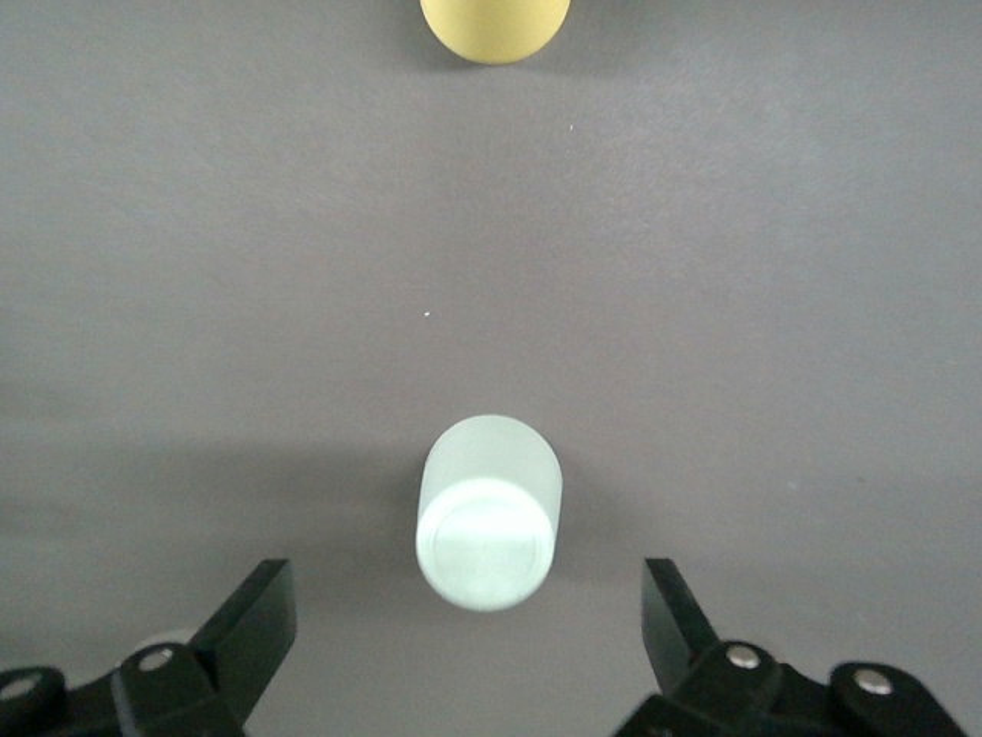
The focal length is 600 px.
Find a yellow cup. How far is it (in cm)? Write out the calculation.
Position in the image: (488, 31)
Opposite edges: (433, 32), (556, 32)
Apparent size = 556 - 433 = 123 px
Real size ≈ 6.0 cm
Depth = focal length * real size / apparent size = 600 * 6.0 / 123 = 29.3 cm
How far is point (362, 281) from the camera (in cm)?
31.4
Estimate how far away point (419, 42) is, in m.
0.299
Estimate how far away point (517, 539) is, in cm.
23.2
